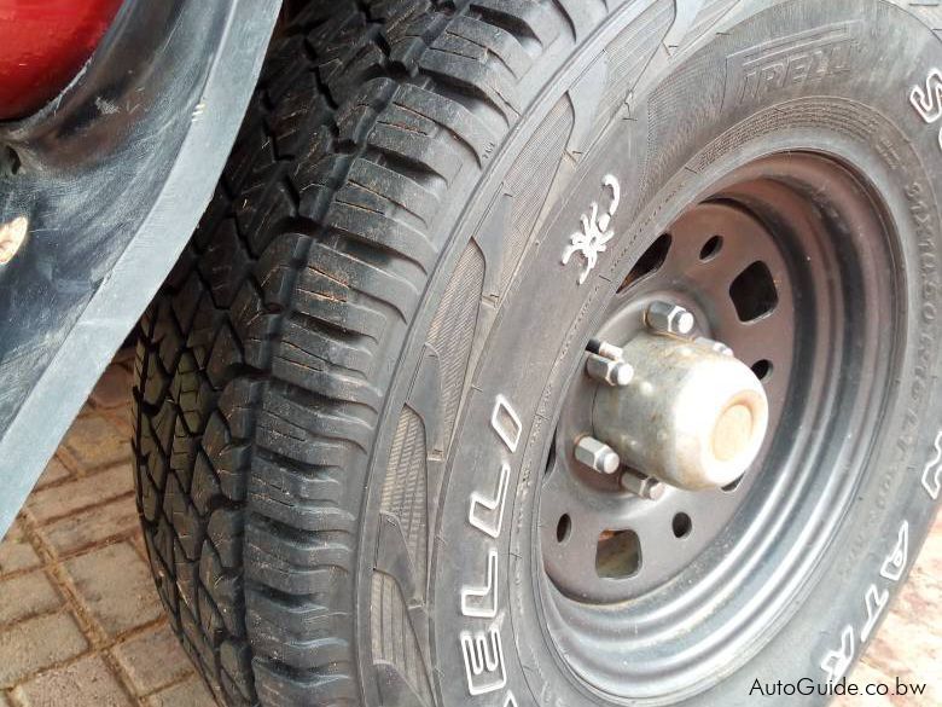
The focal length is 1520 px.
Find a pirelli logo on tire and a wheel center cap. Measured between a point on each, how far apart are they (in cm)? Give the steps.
Pirelli logo on tire: at (791, 62), depth ≈ 93.8 cm
Wheel center cap: at (684, 412), depth ≈ 99.2 cm
Difference across the image ≈ 22.5 cm
Depth difference = 99.2 - 93.8 = 5.4 cm
Distance = √(difference across the image² + depth difference²) = √(22.5² + 5.4²) = 23.1 cm
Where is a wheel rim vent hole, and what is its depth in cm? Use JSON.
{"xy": [754, 293], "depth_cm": 115.5}
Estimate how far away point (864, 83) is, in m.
1.001
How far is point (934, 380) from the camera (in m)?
1.186
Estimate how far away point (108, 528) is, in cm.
142.1
